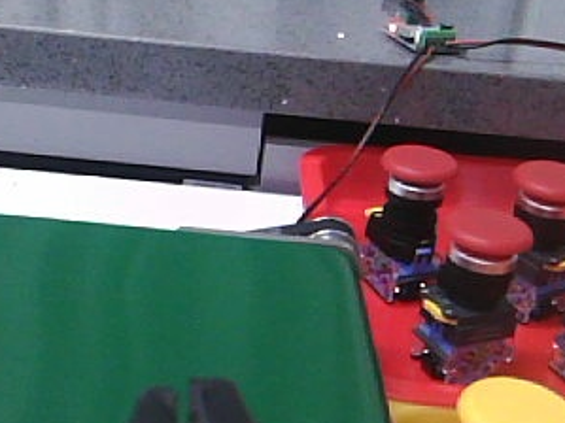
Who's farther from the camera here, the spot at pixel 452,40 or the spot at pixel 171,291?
spot at pixel 452,40
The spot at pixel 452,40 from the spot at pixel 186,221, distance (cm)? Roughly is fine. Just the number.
19
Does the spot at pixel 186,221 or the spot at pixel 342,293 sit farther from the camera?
spot at pixel 186,221
